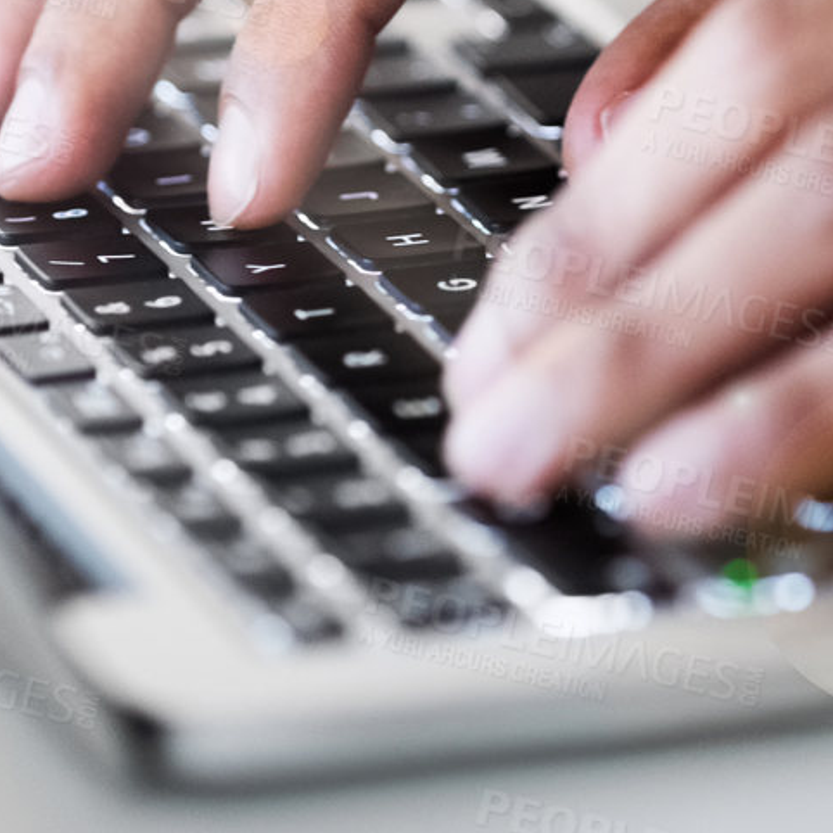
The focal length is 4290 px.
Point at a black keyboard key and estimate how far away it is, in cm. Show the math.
Pixel: (578, 550)
Endpoints: (495, 521), (659, 581)
Apparent size = sqrt((659 - 495)**2 + (581 - 521)**2) = 175 px
Physical size ~ 2.0 cm
Distance from the camera = focal length * physical size / apparent size = 4290 * 2.0 / 175 = 49.0 cm
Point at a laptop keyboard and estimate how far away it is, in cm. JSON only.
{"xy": [339, 320], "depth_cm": 53.3}
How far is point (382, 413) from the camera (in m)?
0.508
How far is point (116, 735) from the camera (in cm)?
45.7
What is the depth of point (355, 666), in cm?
45.7
